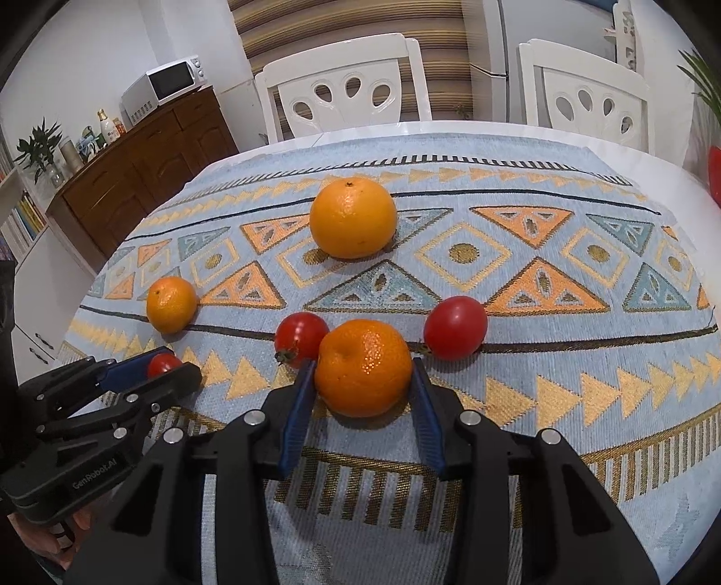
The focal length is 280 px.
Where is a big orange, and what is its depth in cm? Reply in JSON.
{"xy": [364, 368], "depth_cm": 10.4}
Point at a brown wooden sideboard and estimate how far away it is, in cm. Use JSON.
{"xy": [146, 167], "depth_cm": 92.0}
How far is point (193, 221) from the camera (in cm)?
28.1
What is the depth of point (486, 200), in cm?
18.9
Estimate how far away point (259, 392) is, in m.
0.14
